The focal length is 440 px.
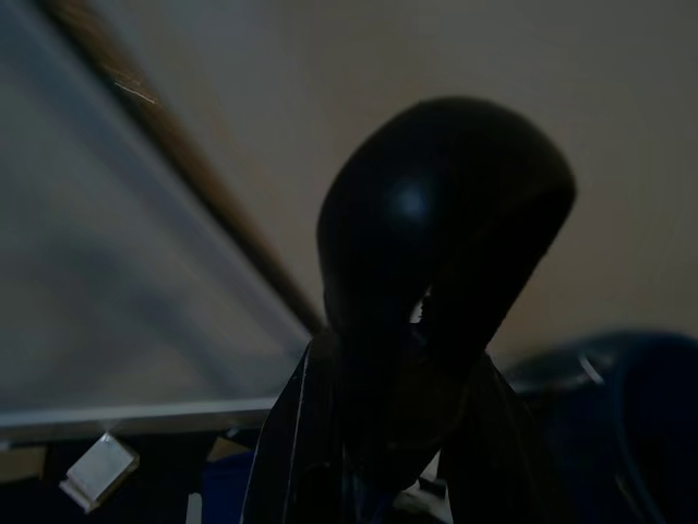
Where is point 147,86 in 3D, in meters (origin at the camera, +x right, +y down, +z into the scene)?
(-0.102, -0.086, 0.224)

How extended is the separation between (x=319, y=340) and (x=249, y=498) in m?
0.029

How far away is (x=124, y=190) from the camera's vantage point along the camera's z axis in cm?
28.0

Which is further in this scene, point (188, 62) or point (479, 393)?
point (188, 62)

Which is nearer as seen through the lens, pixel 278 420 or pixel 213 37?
pixel 278 420

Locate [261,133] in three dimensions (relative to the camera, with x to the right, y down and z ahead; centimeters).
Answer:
(-5.0, -7.0, 25.3)

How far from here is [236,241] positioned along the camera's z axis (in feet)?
1.083

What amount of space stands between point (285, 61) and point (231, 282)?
20.6cm

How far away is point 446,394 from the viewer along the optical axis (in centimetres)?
7.0

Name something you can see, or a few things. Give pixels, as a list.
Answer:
- rounded black knob (446, 207)

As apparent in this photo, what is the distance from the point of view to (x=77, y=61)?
210 millimetres

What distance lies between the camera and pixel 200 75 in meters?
0.221

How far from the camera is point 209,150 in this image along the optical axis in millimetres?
260

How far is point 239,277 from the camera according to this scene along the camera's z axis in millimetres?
370

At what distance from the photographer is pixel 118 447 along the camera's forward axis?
63.4 centimetres

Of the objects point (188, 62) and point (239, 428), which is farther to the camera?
point (239, 428)

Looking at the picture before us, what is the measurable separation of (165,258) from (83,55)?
0.165 meters

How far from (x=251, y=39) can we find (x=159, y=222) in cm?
15.2
